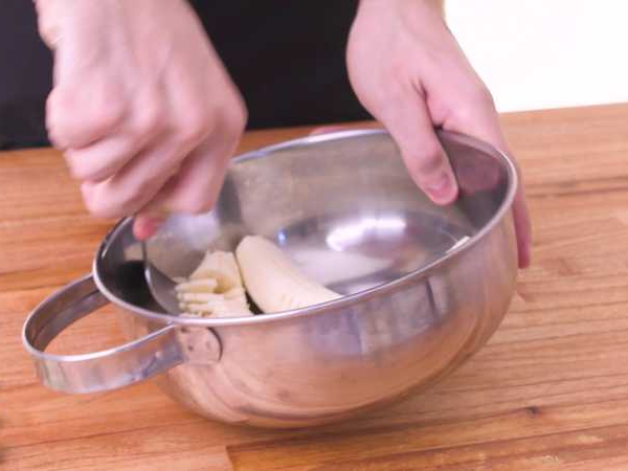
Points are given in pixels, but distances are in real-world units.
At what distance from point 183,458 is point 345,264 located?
8.9 inches

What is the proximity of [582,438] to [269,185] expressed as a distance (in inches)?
12.6

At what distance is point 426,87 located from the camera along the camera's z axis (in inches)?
33.2

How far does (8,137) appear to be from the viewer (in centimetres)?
117

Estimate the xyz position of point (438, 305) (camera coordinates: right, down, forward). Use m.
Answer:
(0.07, 0.04, 0.63)

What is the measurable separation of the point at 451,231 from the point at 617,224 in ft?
0.62

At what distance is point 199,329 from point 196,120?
116 millimetres

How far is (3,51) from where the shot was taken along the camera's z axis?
112 cm

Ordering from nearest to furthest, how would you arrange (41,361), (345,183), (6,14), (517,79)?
(41,361), (345,183), (6,14), (517,79)

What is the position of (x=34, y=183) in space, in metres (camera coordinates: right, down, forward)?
(-0.28, -0.05, 1.08)

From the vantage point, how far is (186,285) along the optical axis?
79 cm

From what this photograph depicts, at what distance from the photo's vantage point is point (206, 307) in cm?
76

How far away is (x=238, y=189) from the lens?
872mm

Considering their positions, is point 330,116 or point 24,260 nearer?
point 24,260

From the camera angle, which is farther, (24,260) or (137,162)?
(24,260)

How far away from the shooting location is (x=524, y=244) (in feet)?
2.69

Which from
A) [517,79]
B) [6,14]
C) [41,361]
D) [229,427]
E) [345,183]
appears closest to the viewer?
[41,361]

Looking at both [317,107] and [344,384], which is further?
[317,107]

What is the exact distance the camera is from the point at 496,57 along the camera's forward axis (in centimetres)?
323

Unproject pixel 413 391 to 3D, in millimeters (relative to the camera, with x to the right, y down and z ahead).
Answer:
(61, 96, 673)

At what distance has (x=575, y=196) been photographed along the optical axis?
1021 mm

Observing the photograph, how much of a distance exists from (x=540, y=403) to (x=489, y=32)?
2.69m

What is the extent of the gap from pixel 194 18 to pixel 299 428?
0.26 metres
